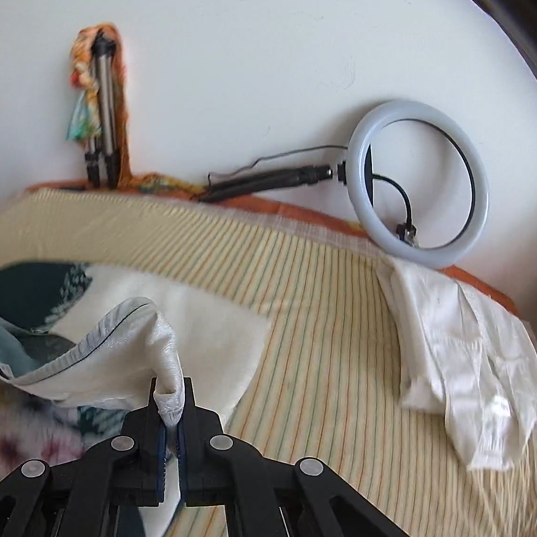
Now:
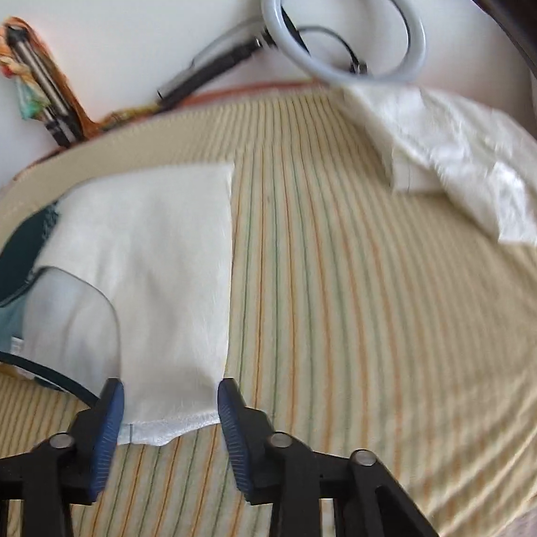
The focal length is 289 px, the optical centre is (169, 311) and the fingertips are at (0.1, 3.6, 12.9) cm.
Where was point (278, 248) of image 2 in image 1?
[282, 446]
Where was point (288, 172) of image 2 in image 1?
[315, 356]
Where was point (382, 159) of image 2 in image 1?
[403, 367]
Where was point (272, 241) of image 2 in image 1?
[279, 437]
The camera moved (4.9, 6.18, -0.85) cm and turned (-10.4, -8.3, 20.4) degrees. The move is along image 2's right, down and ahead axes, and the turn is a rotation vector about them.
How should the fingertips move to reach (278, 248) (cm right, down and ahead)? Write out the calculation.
Match in image 1: (282, 446)
Lens distortion: too large to triangulate
Estimated depth: about 16.6 cm
Right of the camera: about 6.7 cm
Down from the camera: about -3.9 cm
From the fingertips = (right, down, depth) - fingertips = (6.7, -3.9, 16.6) - (0.1, 3.6, 12.9) = (6.6, -7.5, 3.7) cm
Would the fingertips close on that exact spot? no
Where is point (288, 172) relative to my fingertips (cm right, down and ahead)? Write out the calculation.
Match in image 1: (315, 356)
Lens distortion: noticeable, but triangulation still works here
Corrected for the turn = (315, 356) rotated by (10.4, 8.3, -20.4) degrees = (370, 239)
Shift in x = 370 - 288 = 82 px
Pixels from centre = 370 - 169 = 201 px
Depth = (focal length * move right - pixels from centre * move ahead) / shift = (289 * 4.9 - 201 * (-0.85)) / 82 = (1416.1 - (-170.85)) / 82 = 1586.95 / 82 = 19.4 cm
Right of the camera: about 9.3 cm
Down from the camera: about -10.9 cm
From the fingertips = (right, down, depth) - fingertips = (9.3, -10.9, 19.4) - (0.1, 3.6, 12.9) = (9.2, -14.5, 6.5) cm
Would the fingertips close on that exact spot? no
